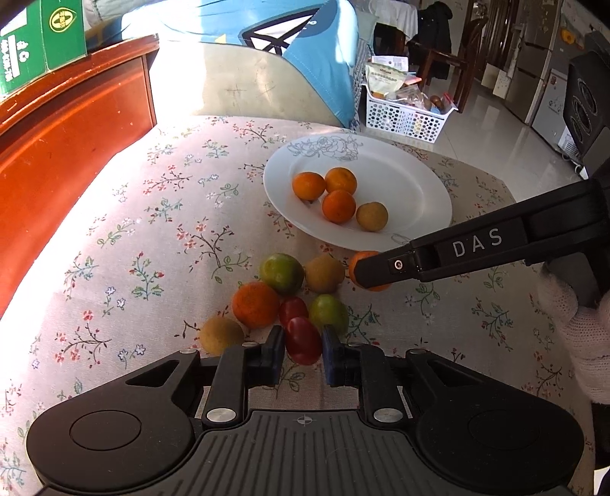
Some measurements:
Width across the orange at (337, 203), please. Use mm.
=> approximately 30 mm
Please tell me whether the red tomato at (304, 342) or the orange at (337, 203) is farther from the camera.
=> the orange
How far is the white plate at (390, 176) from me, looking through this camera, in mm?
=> approximately 316 mm
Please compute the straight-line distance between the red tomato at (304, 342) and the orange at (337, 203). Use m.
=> approximately 0.143 m
